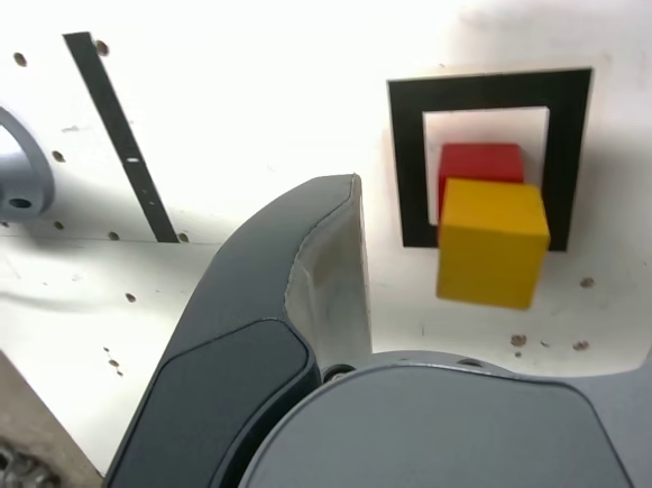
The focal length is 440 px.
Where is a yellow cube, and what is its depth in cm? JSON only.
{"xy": [495, 229], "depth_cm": 17.1}
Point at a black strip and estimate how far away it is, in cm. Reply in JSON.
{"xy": [81, 44], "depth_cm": 25.7}
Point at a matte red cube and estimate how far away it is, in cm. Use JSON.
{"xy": [465, 162], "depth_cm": 21.6}
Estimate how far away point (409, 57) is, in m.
0.22
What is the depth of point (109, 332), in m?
0.42
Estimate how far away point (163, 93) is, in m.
0.26
